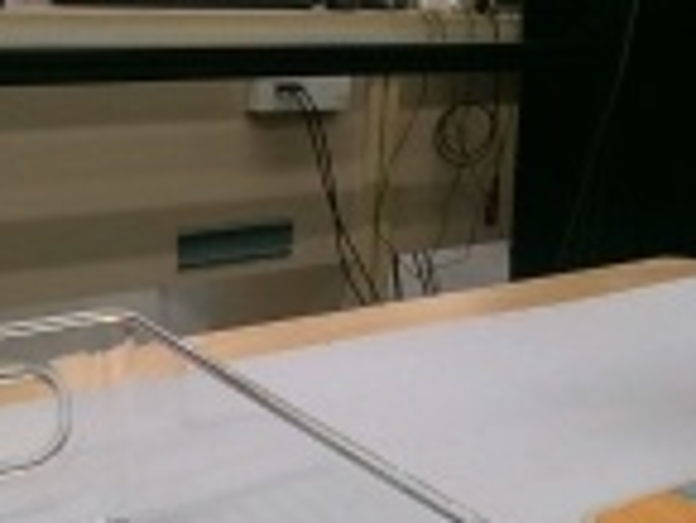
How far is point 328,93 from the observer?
169.0cm

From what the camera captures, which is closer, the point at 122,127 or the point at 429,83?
the point at 122,127

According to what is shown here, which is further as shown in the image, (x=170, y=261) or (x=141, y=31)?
(x=170, y=261)

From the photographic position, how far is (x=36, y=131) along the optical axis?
146.0 centimetres

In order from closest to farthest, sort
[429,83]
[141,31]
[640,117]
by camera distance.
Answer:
[141,31] → [640,117] → [429,83]

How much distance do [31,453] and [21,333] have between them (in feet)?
0.13

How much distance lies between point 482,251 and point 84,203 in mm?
785

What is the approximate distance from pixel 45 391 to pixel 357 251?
153.8cm

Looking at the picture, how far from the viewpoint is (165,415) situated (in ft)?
1.03

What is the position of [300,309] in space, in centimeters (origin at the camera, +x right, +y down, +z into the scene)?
(-8.6, 8.5, 180.1)

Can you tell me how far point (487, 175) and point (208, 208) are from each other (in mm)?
563

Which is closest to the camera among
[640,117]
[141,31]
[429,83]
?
[141,31]

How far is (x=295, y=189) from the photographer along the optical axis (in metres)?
1.73

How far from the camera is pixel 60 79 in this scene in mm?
1144

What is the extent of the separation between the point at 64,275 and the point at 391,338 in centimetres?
111.3

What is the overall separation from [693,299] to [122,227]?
1110 mm

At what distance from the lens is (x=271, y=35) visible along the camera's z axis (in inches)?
61.61

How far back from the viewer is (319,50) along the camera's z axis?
132.3 cm

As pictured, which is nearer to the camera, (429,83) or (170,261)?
(170,261)

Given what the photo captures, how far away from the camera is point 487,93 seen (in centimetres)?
189.7

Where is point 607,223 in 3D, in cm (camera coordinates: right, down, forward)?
(39.4, -5.6, 164.0)

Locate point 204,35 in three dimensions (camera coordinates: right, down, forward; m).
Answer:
(-0.209, -0.320, 1.511)

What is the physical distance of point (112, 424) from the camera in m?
0.32
